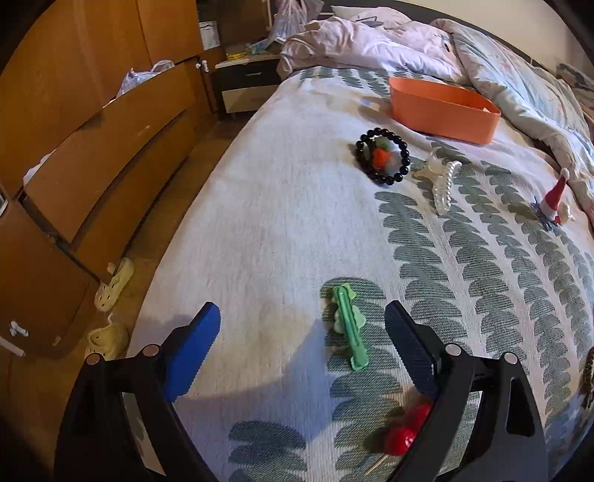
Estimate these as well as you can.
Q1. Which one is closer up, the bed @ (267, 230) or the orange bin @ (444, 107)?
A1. the bed

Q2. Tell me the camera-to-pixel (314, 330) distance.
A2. 135 mm

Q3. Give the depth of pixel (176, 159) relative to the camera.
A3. 867 mm

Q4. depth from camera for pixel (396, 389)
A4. 109 mm

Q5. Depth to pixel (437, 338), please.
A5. 74 mm

